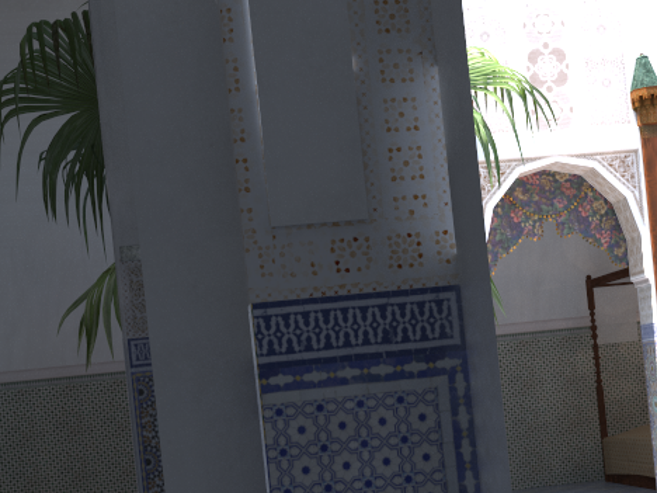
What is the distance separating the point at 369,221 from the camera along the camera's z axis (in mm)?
1796

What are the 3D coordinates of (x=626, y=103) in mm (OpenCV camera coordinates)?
(1877, -888, 7855)

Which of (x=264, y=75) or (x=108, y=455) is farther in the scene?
(x=108, y=455)

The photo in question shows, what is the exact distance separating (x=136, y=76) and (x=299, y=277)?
385 millimetres

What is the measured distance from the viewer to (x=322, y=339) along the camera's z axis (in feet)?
5.79

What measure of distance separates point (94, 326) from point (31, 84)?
3.78 ft

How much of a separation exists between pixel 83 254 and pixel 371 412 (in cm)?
859

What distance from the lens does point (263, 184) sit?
1785 millimetres

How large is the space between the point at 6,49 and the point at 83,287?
1994mm

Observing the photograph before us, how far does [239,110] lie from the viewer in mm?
1795

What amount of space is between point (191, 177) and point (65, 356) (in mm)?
8408

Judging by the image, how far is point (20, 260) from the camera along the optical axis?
32.9ft

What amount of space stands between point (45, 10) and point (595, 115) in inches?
189

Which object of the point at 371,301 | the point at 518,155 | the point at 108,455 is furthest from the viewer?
the point at 108,455

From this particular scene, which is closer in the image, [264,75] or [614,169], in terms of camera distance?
[264,75]

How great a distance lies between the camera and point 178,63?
6.12 ft

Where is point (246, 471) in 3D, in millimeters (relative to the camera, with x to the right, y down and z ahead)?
(-122, 332, 1799)

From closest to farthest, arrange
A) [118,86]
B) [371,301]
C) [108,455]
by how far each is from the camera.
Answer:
[371,301] < [118,86] < [108,455]

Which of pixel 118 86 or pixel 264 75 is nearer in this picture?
pixel 264 75

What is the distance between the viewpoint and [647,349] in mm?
7849

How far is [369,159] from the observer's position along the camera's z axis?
71.1 inches

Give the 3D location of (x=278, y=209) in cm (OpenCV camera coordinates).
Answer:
(-7, -5, 177)

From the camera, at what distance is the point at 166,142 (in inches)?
72.8
